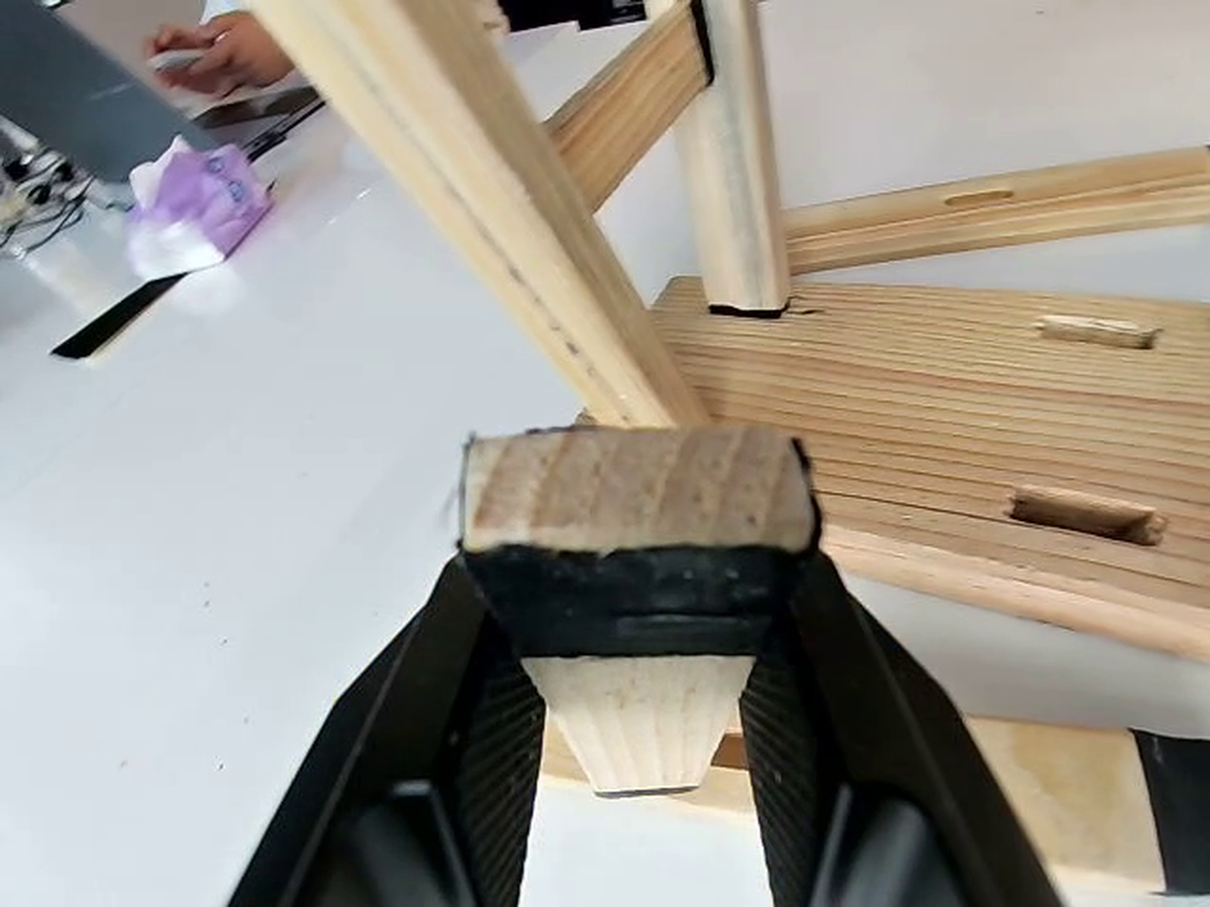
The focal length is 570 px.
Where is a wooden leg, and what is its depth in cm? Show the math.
Location: (481, 197)
Endpoints: (448, 237), (554, 148)
Size in the image = √((554 - 448)² + (237 - 148)²) = 138 px
Actual size ≈ 3.3 cm
Distance = focal length × actual size / size in the image = 570 × 3.3 / 138 = 13.6 cm
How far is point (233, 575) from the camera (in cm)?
27.3
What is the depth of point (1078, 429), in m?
0.187
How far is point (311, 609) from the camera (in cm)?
24.8
